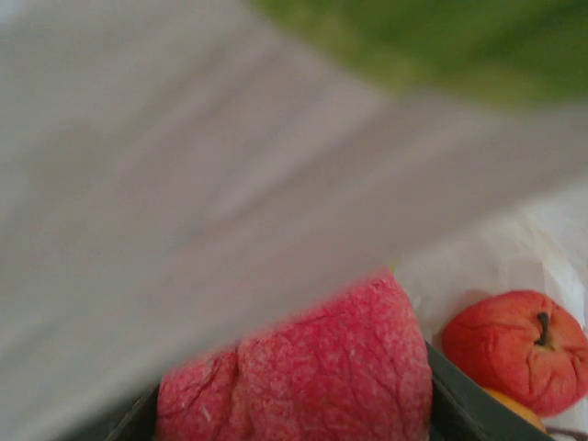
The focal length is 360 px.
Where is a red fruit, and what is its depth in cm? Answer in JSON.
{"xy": [520, 349], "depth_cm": 15.8}
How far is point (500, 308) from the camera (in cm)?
16.8
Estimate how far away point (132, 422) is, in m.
0.067
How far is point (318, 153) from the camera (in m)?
0.220
